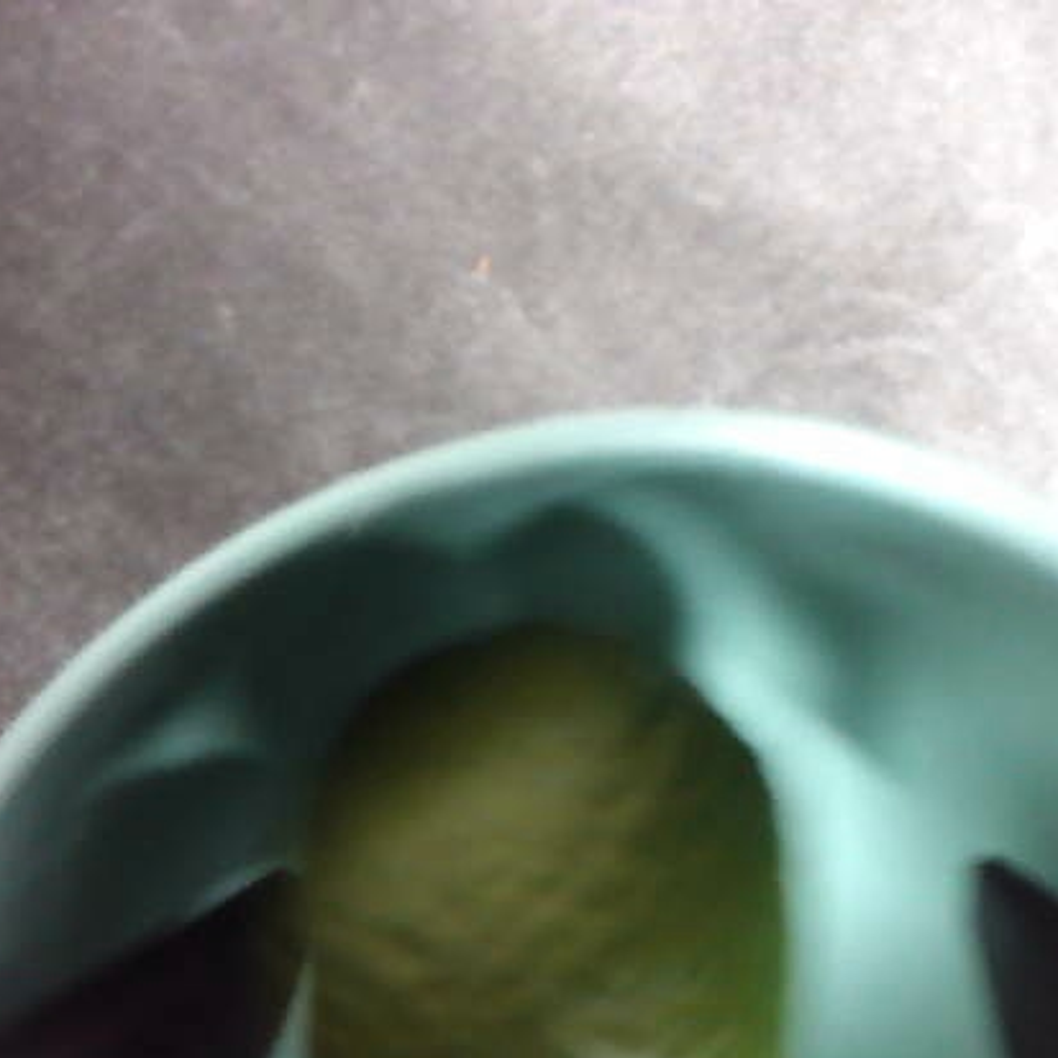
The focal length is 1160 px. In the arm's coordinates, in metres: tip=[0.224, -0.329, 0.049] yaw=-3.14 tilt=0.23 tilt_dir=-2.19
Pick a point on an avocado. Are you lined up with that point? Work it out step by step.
Avocado: pixel (539, 936)
Spot straight below the gripper: (643, 894)
Error right in the picture ≈ -0.012 m
Error up in the picture ≈ 0.006 m (measured in the arm's xy plane; from this camera angle, the point appears below the landing spot)
Picture right, in the arm's axes = (cos(yaw), sin(yaw)) = (cos(-3.14), sin(-3.14)) = (-1.000, -0.002)
Picture up, in the arm's axes = (-sin(yaw), cos(yaw)) = (0.002, -1.000)
Move = error right × picture right + error up × picture up = -0.012 × (-1.000, -0.002) + 0.006 × (0.002, -1.000) = (0.012, -0.006) m
New position = tip + move = (0.224, -0.329) + (0.012, -0.006) = (0.236, -0.335) m
Length of the move = √(0.012² + (-0.006)²) = 0.013 m
Lined up (within 0.02 m)? 0.013 < 0.02, so yes
